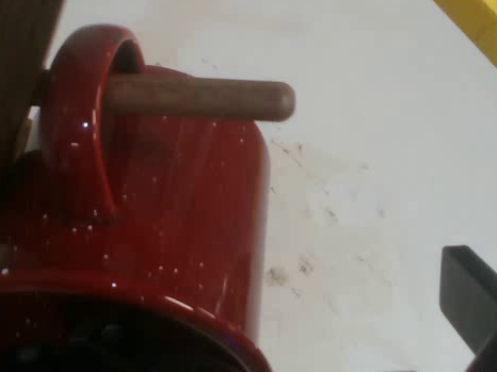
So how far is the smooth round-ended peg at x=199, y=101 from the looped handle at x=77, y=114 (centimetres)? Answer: About 2.8 cm apart.
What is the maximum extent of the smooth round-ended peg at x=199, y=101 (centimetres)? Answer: That's around 4.3 cm.
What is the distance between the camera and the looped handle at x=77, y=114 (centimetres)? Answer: 14.7 cm, roughly.
